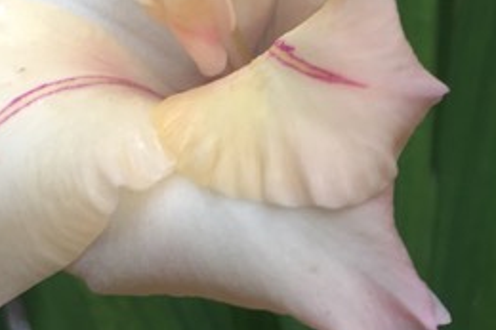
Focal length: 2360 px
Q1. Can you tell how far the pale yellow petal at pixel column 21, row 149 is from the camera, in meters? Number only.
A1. 0.343

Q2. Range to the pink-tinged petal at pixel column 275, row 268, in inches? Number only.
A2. 13.1

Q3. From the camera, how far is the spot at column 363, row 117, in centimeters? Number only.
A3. 33.6

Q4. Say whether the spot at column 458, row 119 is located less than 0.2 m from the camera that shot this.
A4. no

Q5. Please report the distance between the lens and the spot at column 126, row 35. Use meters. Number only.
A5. 0.377

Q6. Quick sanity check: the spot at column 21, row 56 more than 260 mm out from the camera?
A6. yes

